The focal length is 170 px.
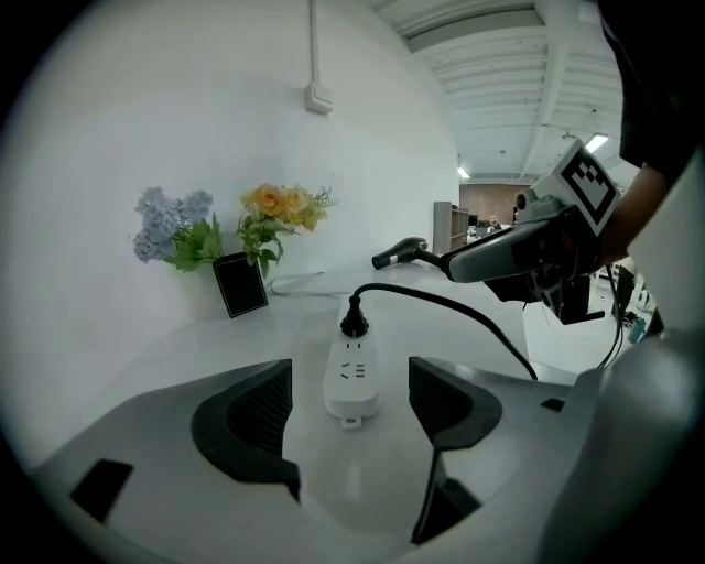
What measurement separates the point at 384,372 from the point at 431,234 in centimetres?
118.4

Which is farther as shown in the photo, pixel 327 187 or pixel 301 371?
pixel 327 187

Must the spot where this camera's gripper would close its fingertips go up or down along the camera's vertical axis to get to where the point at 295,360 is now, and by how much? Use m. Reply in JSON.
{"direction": "down", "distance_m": 0.056}

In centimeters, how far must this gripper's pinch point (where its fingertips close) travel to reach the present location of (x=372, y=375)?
5.7

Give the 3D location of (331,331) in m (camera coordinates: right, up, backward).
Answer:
(-0.034, -0.083, -0.270)

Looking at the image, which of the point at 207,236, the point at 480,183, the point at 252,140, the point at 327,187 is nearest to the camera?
the point at 207,236

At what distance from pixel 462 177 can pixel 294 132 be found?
4.994 metres

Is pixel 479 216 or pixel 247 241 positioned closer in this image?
pixel 247 241

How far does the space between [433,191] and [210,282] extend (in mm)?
1338

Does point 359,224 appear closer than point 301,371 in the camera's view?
No

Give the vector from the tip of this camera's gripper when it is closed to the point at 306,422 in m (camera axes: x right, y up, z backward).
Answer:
(-0.052, -0.085, -0.021)

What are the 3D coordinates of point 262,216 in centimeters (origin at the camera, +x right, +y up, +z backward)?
(-12.7, 9.4, -21.3)

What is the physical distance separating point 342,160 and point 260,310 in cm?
54.4

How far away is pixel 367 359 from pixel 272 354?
14.6cm

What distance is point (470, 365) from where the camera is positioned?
17.7cm

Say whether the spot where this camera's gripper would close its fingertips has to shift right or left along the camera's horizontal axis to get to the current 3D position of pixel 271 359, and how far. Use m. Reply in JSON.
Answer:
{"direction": "left", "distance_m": 0.122}

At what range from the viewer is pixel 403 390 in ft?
0.527

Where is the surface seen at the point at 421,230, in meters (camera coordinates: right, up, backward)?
(0.452, 0.330, -1.008)

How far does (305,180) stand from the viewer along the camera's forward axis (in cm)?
44.2

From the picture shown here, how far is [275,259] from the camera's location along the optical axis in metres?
0.301

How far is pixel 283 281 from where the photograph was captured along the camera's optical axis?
1.540 feet

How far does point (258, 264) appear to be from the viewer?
0.326 meters

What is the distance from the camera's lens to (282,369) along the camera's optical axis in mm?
74

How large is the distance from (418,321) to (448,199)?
152.8 centimetres

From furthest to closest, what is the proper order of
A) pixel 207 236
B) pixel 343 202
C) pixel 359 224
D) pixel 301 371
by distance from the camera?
pixel 359 224, pixel 343 202, pixel 207 236, pixel 301 371

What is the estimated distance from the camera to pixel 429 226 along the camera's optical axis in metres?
1.079

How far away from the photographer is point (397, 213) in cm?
78.6
